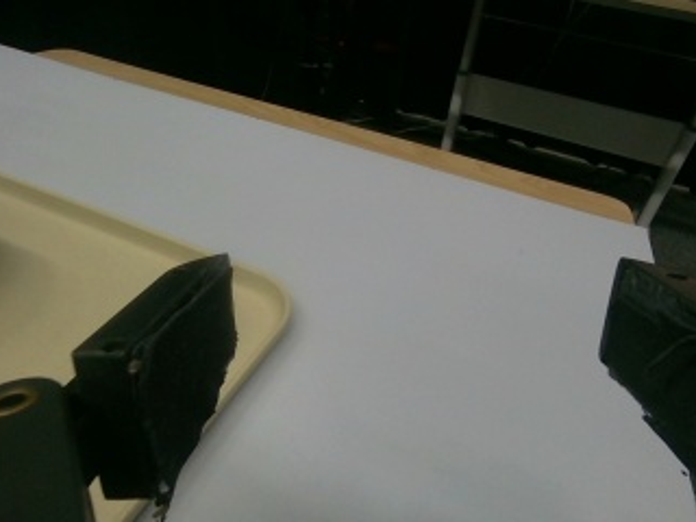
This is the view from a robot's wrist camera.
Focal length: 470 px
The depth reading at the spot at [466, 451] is 22.3 centimetres.
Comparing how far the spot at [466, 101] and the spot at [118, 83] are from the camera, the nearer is the spot at [118, 83].
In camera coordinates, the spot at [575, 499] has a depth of 20.8 centimetres.
